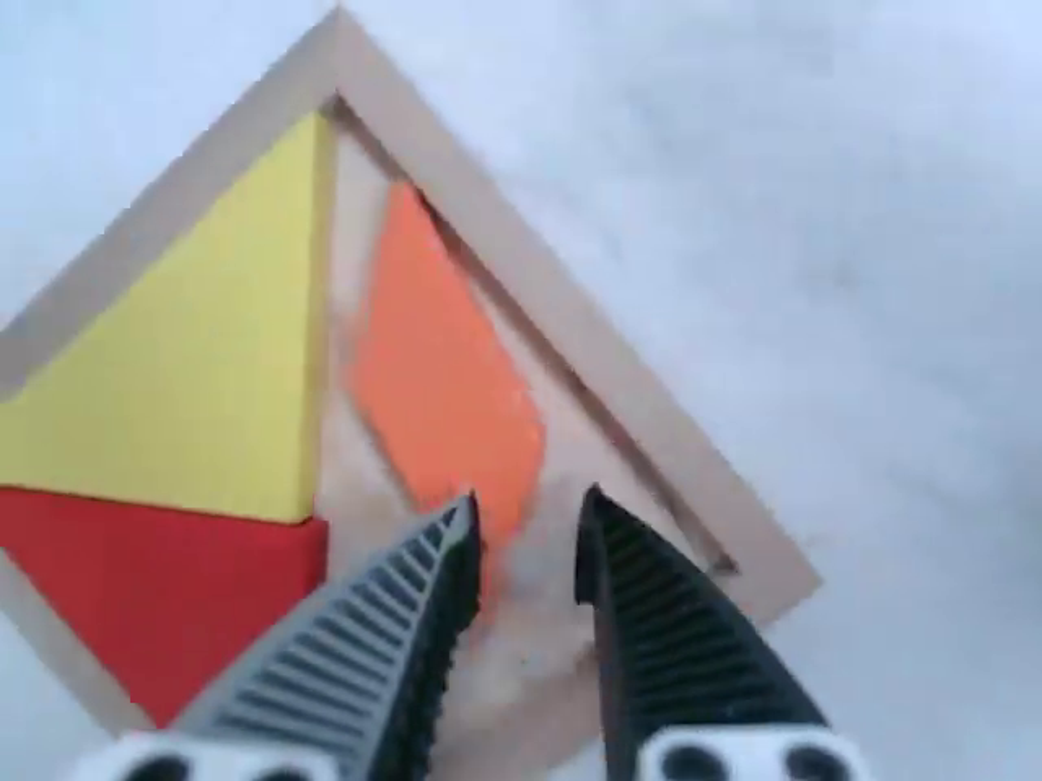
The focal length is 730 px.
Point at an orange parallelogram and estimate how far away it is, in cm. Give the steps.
Location: (442, 383)
Edge pixels: (364, 417), (499, 335)
Apparent size = √((499 - 364)² + (417 - 335)²) = 158 px
Actual size ≈ 2.7 cm
Distance = focal length · actual size / apparent size = 730 · 2.7 / 158 = 12.5 cm
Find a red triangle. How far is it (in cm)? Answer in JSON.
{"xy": [148, 594], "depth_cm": 13.3}
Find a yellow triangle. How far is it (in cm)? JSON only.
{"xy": [197, 375], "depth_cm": 12.9}
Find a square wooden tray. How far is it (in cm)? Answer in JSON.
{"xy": [554, 300], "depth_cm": 12.4}
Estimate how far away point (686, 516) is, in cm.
12.6
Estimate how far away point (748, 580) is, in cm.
12.5
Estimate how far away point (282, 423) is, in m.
0.13
